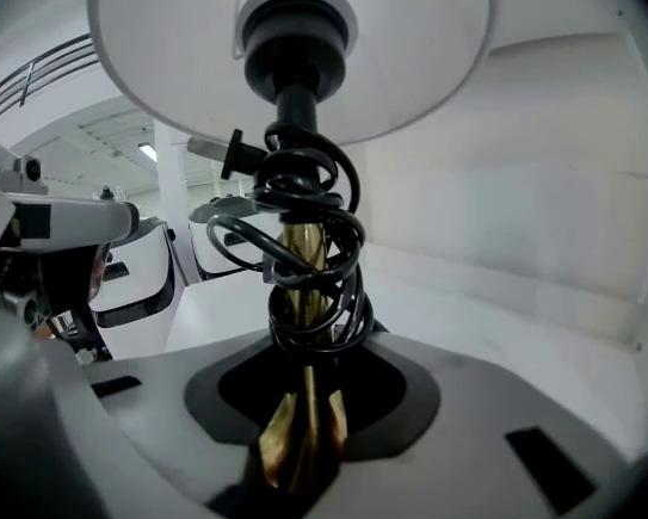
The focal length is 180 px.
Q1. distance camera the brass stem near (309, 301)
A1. The depth is 78 millimeters.

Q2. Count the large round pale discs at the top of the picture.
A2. There is one large round pale disc.

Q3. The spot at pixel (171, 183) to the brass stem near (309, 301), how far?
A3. Approximately 1916 millimeters.

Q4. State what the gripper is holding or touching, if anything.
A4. It isn't clear that the gripper is holding anything, though a gold-coloured metal piece stands upright just in front of it.

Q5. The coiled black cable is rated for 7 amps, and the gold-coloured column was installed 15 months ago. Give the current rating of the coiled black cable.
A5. The coiled black cable is rated for 7 amps.

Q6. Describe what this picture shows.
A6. A wide-angle view in a white room shows a gold-coloured metal column wrapped in coiled black cable beneath a large pale disc, with chairs and robotic-looking equipment in the background.

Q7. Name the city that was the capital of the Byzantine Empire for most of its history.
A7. Constantinople was the capital of the Byzantine Empire for most of its history.

